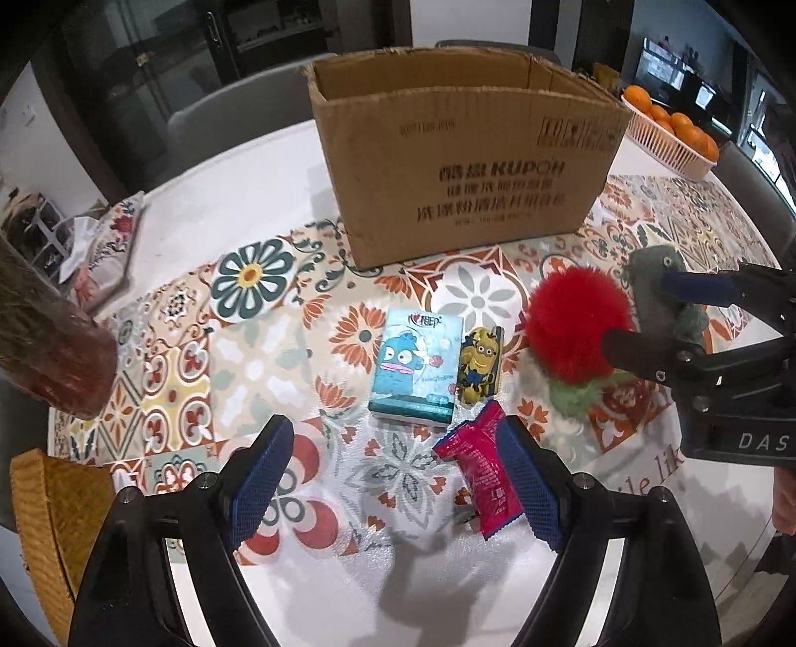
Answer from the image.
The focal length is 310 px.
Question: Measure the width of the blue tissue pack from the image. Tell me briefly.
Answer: Roughly 5.0 cm.

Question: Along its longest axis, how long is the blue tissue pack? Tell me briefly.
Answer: It's about 7.2 cm long.

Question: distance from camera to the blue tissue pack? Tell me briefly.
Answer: The camera is 18.7 cm from the blue tissue pack.

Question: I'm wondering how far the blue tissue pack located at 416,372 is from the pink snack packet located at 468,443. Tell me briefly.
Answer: Around 5.5 cm.

